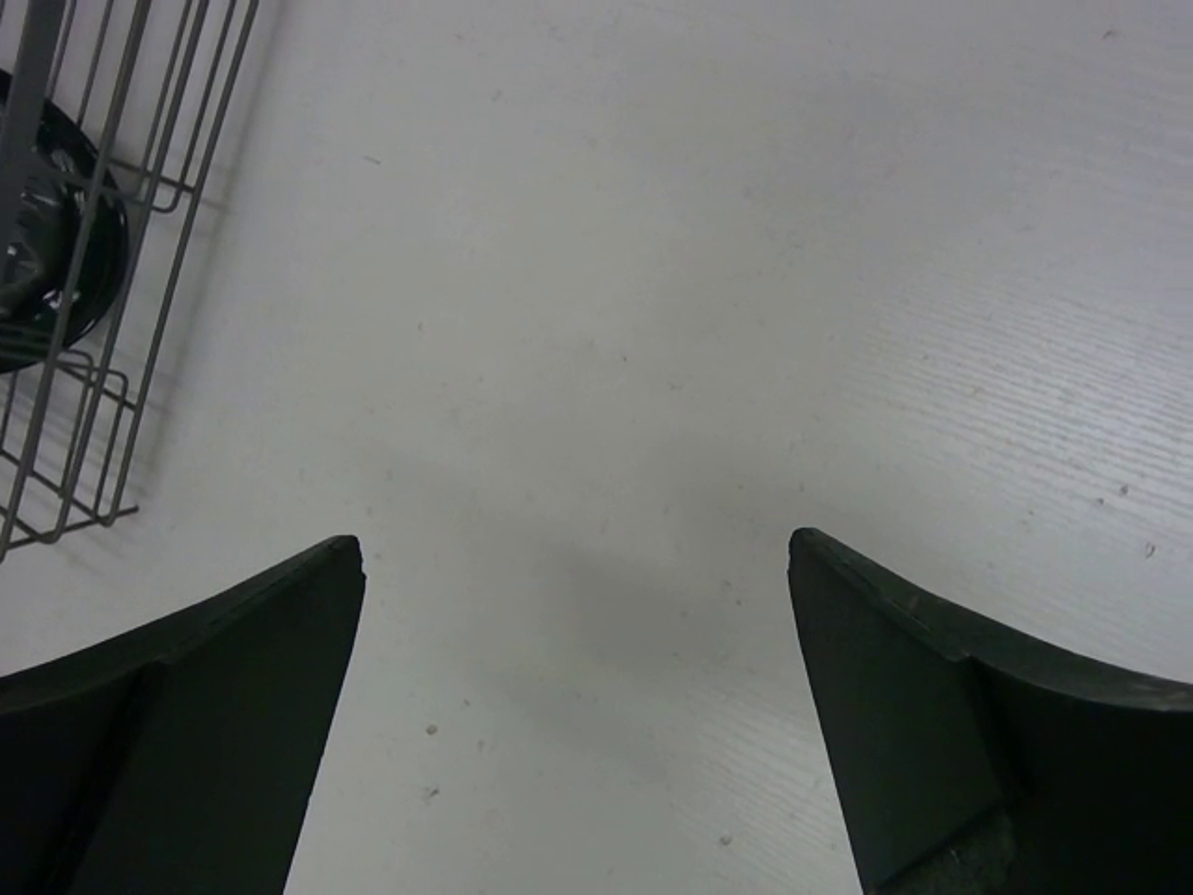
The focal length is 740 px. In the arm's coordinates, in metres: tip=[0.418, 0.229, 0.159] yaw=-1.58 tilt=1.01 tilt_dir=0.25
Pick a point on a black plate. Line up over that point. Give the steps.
Black plate: at (47, 241)
Where the gripper would land: (723, 532)
Gap right in the image ≈ -0.315 m
Gap up in the image ≈ 0.141 m
Image right, in the arm's axes = (cos(yaw), sin(yaw)) = (cos(-1.58), sin(-1.58)) = (-0.009, -1.000)
Image up, in the arm's axes = (-sin(yaw), cos(yaw)) = (1.000, -0.009)
Move = gap right × image right + gap up × image up = -0.315 × (-0.009, -1.000) + 0.141 × (1.000, -0.009) = (0.144, 0.314) m
Target = tip + move = (0.418, 0.229) + (0.144, 0.314) = (0.562, 0.543) m
Length of the move = √(0.144² + 0.314²) = 0.345 m
Already lined up (within 0.02 m)? 0.345 ≥ 0.02, so no
